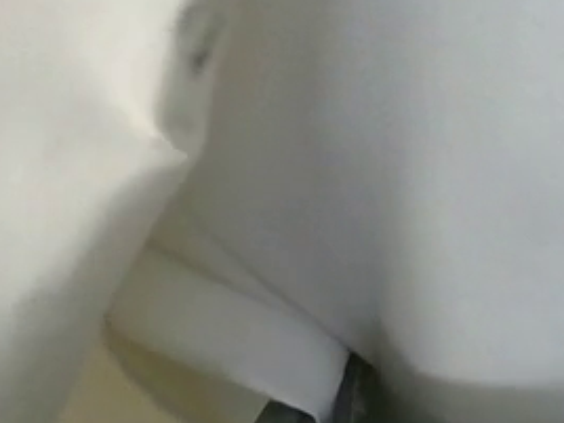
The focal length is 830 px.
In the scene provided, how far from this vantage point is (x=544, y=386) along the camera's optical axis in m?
0.114

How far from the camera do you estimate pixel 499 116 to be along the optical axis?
11.0 cm

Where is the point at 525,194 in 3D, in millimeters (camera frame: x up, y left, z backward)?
(2, -33, -111)

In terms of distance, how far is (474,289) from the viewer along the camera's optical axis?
0.117 meters

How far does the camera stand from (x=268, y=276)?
0.138 meters

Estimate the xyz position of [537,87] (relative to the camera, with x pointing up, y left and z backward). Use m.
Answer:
(0.016, -0.034, -0.107)

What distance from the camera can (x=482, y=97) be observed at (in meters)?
0.111

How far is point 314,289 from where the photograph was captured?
0.439 ft

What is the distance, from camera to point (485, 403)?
0.120 m

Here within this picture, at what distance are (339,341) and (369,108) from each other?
0.128 ft

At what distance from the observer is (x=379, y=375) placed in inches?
5.21

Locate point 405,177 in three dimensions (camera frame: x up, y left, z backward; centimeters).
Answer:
(0.5, -1.8, -12.0)

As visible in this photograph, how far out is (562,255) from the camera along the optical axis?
110 millimetres
